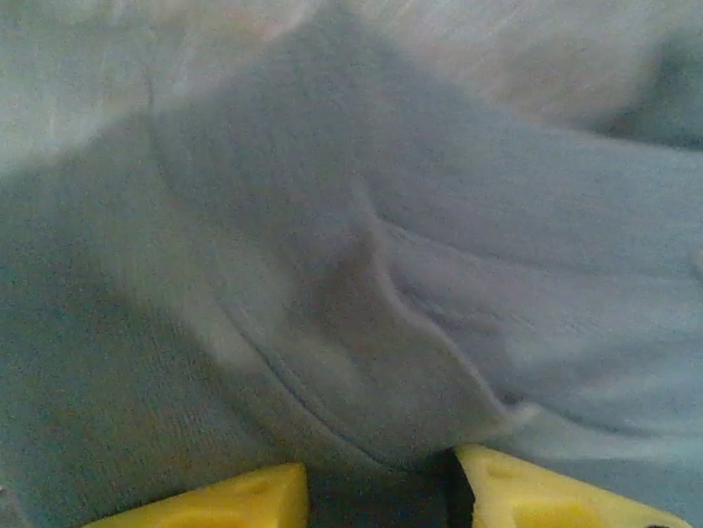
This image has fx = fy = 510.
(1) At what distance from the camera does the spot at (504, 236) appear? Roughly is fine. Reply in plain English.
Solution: The depth is 5 inches.
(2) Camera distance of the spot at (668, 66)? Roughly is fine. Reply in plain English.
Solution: Depth: 6 inches.
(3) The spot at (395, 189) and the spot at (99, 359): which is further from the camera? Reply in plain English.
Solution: The spot at (395, 189) is the farther one.
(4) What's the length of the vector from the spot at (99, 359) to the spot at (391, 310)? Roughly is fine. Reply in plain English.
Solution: ~2 inches
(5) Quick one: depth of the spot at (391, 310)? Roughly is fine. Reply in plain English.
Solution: 4 inches from the camera.
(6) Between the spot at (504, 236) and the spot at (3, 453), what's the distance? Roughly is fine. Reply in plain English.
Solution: Roughly 4 inches.
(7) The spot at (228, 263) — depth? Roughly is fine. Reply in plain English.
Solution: I'd estimate 4 inches.
